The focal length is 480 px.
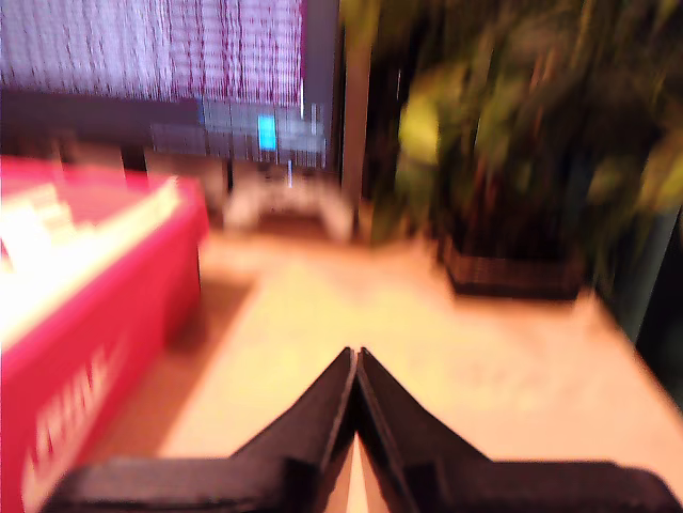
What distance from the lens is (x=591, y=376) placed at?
380 mm

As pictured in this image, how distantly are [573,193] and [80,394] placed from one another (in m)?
0.414

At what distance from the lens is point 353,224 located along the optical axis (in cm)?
58.4

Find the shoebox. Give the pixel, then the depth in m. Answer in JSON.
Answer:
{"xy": [97, 288], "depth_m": 0.275}

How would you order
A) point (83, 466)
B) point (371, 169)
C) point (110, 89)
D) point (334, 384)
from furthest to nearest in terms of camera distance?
1. point (371, 169)
2. point (110, 89)
3. point (83, 466)
4. point (334, 384)

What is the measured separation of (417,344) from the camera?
1.328ft

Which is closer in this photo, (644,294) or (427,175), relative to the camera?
(427,175)

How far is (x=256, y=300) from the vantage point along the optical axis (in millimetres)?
451

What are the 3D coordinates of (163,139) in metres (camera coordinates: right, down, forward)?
(-0.177, -0.113, 0.469)

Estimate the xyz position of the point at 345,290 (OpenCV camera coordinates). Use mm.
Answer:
(-3, 33, 473)

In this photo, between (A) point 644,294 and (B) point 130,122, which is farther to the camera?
(A) point 644,294

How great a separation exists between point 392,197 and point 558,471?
1.537 ft

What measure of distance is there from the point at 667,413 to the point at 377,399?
0.345m

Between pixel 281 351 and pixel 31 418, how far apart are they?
0.600ft

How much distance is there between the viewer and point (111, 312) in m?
0.294

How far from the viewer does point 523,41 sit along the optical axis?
0.387 m

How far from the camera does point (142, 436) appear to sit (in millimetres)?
312

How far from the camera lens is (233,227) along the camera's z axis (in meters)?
0.576
